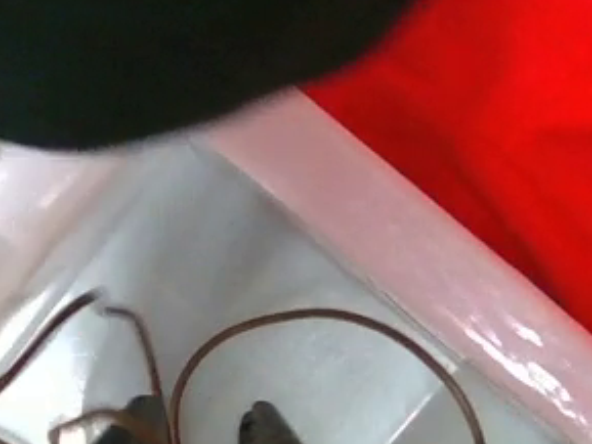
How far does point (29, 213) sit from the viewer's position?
93 mm

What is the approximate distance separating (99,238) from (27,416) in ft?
0.13

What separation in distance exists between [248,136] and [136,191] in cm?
7.7

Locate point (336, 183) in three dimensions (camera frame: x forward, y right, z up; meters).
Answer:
(0.095, 0.004, 0.004)

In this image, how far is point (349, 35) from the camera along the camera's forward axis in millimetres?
165

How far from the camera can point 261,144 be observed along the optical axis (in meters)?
0.10

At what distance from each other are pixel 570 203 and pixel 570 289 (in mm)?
16

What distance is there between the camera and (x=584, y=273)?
6.60 inches

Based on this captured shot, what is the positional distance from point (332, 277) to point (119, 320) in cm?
4.2

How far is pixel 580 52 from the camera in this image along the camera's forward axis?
0.17m

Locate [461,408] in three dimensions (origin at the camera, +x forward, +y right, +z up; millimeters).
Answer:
(175, 32, -37)

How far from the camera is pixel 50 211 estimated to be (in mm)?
94

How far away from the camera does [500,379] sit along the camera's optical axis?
0.328ft

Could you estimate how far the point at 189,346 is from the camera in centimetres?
17.0

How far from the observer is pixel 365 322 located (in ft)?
0.57

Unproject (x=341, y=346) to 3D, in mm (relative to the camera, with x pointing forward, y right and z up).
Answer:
(173, 8, -25)

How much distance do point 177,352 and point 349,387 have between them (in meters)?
0.03
